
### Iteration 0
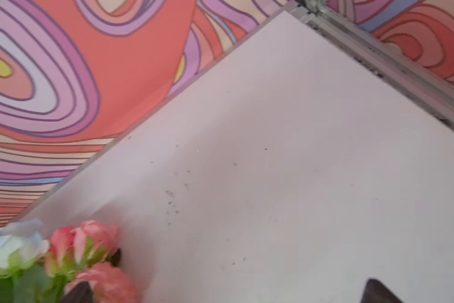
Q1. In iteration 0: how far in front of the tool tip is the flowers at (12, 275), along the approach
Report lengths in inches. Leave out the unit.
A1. 7.8


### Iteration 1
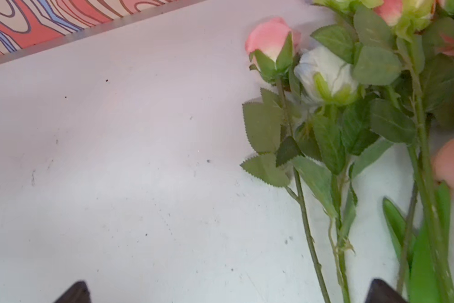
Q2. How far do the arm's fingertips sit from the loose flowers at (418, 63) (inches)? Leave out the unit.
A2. 10.0


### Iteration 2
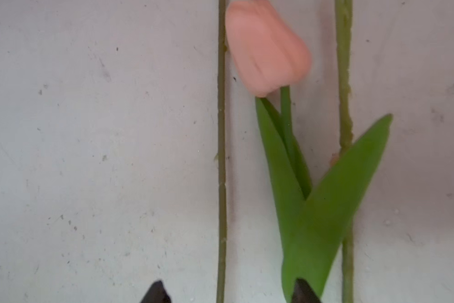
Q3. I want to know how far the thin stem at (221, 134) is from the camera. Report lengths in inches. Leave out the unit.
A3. 6.8

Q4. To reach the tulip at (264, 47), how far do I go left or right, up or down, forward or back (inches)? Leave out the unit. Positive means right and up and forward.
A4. +0.6, +2.1, +3.1

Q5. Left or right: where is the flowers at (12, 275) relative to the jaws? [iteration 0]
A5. left

